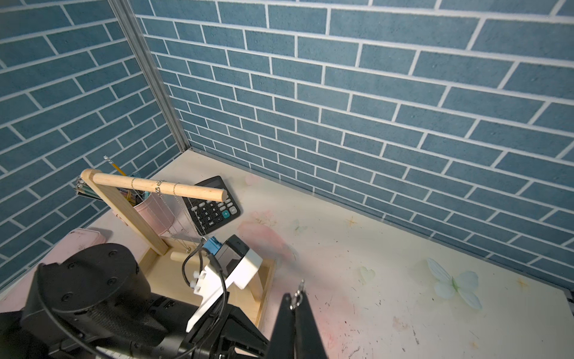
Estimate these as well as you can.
nearest to cam (the surface at [486, 318]|the surface at [449, 10]) = surface at [449, 10]
camera-to-surface at [372, 263] distance (centimetres) = 49
farthest of the surface at [412, 228] and the stand at [124, 202] = surface at [412, 228]
d(the stand at [124, 202], the surface at [474, 319]) (centimetres) = 73
range to the surface at [474, 319] (centimetres) = 41
